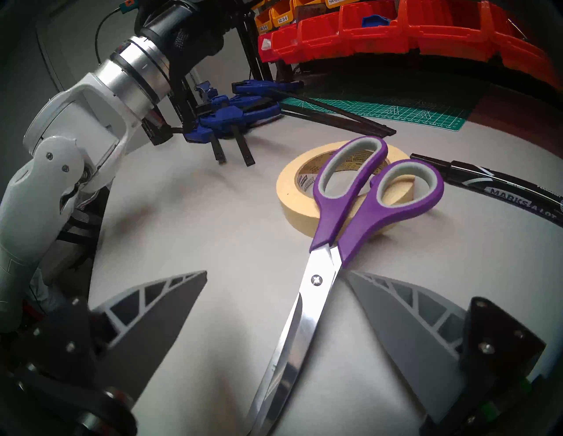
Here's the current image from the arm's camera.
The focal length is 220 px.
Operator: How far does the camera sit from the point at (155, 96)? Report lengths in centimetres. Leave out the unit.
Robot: 20.7
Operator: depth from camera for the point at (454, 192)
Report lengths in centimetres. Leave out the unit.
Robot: 15.6
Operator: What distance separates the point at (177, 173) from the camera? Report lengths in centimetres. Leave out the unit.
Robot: 36.1
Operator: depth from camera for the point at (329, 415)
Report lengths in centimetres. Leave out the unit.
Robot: 8.4
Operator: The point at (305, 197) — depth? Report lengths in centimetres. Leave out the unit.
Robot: 16.8
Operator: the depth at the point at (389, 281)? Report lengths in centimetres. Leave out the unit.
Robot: 8.6
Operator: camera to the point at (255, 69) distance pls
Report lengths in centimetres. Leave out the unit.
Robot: 60.2
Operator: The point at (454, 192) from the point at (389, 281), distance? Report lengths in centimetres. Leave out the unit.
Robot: 12.8
